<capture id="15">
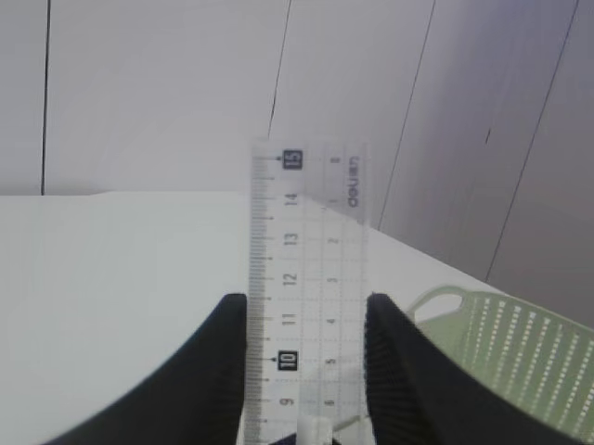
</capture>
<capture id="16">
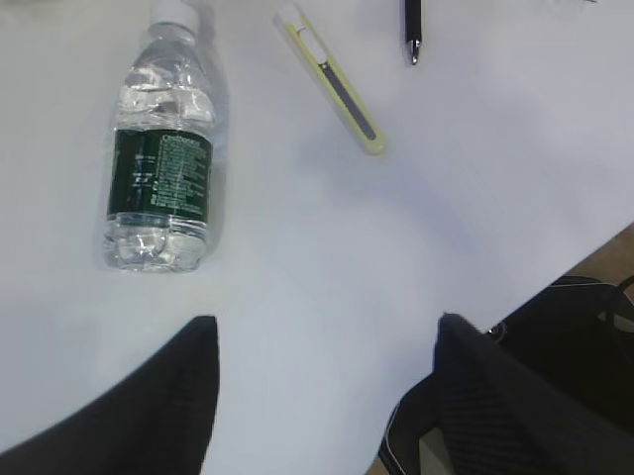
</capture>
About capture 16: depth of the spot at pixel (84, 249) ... 13 in
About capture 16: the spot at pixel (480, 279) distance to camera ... 13 in
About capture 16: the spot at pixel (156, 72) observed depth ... 12 in
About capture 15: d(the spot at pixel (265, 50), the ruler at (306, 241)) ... 32 in
